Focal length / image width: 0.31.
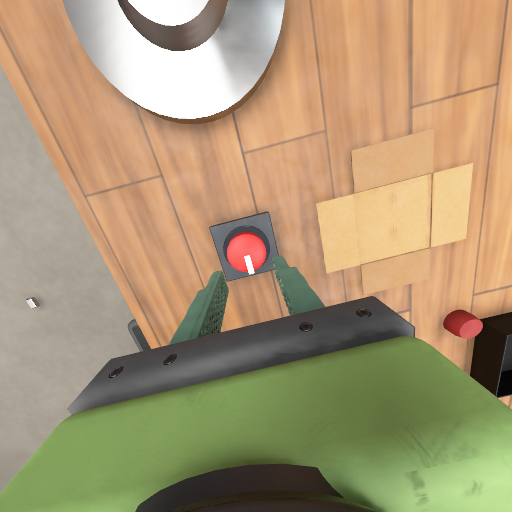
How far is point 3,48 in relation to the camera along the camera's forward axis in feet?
0.71

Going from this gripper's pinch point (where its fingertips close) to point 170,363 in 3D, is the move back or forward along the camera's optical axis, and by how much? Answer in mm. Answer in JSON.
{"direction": "back", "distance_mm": 120}

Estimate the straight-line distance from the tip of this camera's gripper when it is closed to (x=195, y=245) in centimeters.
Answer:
14.8

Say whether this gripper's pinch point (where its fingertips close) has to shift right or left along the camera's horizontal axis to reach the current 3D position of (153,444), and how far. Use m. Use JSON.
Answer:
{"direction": "left", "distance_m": 0.017}

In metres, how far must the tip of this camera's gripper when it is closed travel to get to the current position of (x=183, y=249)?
0.16

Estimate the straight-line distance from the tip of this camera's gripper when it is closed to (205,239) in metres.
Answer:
0.14

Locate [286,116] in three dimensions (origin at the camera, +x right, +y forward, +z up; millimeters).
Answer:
(42, 249, 190)

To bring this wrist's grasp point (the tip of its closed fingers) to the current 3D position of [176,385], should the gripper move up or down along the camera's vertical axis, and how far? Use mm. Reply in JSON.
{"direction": "down", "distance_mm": 21}

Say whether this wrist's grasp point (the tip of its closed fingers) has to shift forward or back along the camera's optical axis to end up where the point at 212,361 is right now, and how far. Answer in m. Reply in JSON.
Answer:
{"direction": "back", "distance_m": 0.124}

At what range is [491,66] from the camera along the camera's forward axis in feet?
0.80

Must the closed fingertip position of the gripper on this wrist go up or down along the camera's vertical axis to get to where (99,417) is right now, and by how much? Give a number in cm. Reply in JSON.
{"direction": "down", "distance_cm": 2.6}

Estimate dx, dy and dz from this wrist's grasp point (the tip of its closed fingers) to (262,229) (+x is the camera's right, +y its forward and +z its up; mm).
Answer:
(16, 95, 59)

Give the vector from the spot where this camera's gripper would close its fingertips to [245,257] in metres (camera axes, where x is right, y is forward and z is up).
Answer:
(-0.009, 0.070, 0.017)

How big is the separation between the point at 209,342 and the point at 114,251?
30.8cm

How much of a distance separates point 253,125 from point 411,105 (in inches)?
8.65

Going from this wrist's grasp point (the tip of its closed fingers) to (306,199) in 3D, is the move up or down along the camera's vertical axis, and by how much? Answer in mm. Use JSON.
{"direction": "up", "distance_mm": 106}

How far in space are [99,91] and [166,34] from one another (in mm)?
116

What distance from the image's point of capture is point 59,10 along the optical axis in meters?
0.21

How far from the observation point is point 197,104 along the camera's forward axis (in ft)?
0.74

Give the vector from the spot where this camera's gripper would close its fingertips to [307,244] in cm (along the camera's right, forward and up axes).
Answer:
(9.1, 11.9, 3.8)
